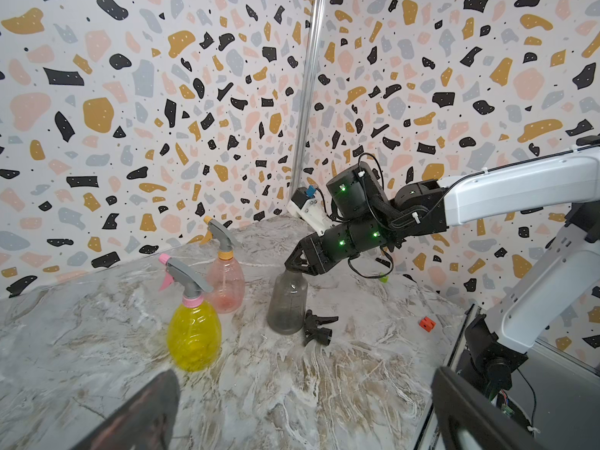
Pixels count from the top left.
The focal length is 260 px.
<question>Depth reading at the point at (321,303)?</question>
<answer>641 mm</answer>
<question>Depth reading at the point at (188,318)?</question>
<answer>411 mm</answer>
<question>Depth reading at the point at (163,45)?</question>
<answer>590 mm</answer>
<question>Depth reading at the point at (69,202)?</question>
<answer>560 mm</answer>
